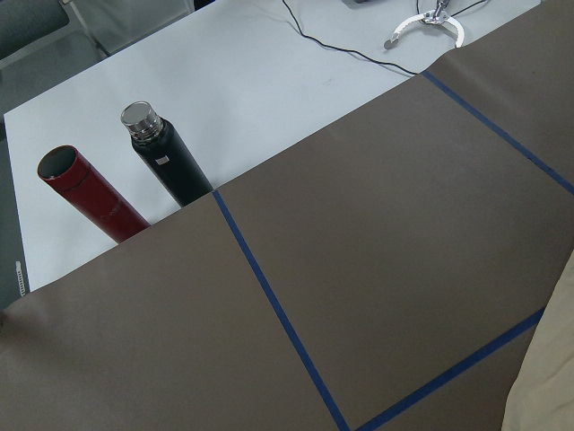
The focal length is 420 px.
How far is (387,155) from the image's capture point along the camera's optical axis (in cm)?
62.8

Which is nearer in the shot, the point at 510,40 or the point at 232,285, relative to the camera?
the point at 232,285

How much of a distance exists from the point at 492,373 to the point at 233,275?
0.335 meters

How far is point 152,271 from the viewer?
0.611 meters

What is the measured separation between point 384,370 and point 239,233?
273 mm

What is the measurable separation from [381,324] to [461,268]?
121mm

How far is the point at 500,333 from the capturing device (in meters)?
0.467

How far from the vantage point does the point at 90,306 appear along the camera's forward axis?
60.4 centimetres

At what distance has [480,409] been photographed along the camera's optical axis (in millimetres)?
434

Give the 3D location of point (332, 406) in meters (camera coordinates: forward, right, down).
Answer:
(0.467, 0.050, 0.211)

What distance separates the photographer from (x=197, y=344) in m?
0.539

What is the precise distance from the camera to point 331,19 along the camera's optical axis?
99.6 centimetres

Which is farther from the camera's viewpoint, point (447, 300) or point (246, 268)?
point (246, 268)

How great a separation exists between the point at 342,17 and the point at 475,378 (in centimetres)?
84.6

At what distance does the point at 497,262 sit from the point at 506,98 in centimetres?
27.8

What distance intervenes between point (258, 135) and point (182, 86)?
27.1cm

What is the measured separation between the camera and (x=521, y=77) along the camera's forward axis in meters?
0.647

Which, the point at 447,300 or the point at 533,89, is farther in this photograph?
the point at 533,89

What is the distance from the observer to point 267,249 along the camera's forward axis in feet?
1.933

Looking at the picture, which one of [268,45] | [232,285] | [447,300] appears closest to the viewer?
[447,300]

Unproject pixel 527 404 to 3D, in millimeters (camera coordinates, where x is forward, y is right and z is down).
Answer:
(423, 245, 190)

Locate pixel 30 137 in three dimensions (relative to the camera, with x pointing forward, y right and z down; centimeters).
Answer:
(101.4, -62.5, -19.5)

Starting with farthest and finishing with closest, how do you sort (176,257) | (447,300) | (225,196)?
(225,196) → (176,257) → (447,300)
